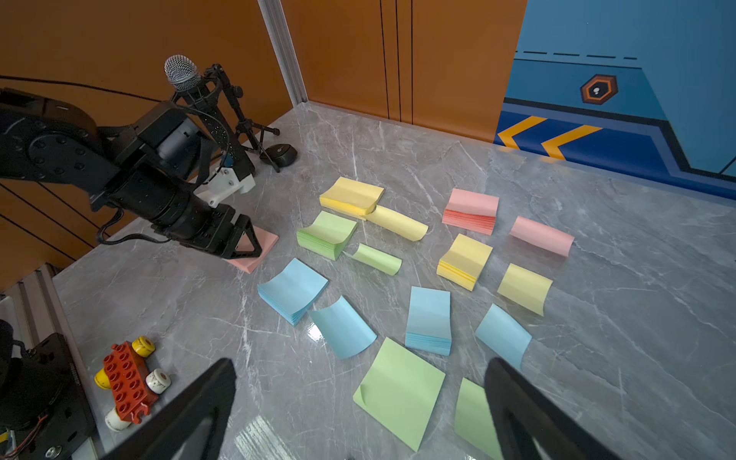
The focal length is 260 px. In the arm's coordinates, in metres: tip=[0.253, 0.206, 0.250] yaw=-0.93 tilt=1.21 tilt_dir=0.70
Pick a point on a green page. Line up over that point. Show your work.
Green page: at (397, 393)
Where the gripper would land: (398, 442)
Error right in the image ~ 0.002 m
Error up in the image ~ 0.038 m
Image right, in the arm's axes = (cos(yaw), sin(yaw)) = (cos(-0.93), sin(-0.93)) = (0.598, -0.802)
Image up, in the arm's axes = (-sin(yaw), cos(yaw)) = (0.802, 0.598)
Move = error right * image right + error up * image up = 0.002 * (0.598, -0.802) + 0.038 * (0.802, 0.598) = (0.032, 0.021) m
New position = tip + move = (0.253, 0.206) + (0.032, 0.021) = (0.285, 0.227) m
Length of the move = sqrt(0.032**2 + 0.021**2) = 0.038 m
Already lined up (within 0.02 m)? 0.038 >= 0.02, so no
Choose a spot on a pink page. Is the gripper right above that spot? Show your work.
Pink page: at (545, 237)
Where the gripper would land: (398, 442)
Error right in the image ~ 0.235 m
Error up in the image ~ 0.219 m
Image right, in the arm's axes = (cos(yaw), sin(yaw)) = (cos(-0.93), sin(-0.93)) = (0.598, -0.802)
Image up, in the arm's axes = (-sin(yaw), cos(yaw)) = (0.802, 0.598)
Move = error right * image right + error up * image up = 0.235 * (0.598, -0.802) + 0.219 * (0.802, 0.598) = (0.316, -0.058) m
New position = tip + move = (0.253, 0.206) + (0.316, -0.058) = (0.569, 0.148) m
Length of the move = sqrt(0.316**2 + (-0.058)**2) = 0.321 m
Lined up (within 0.02 m)? 0.321 >= 0.02, so no
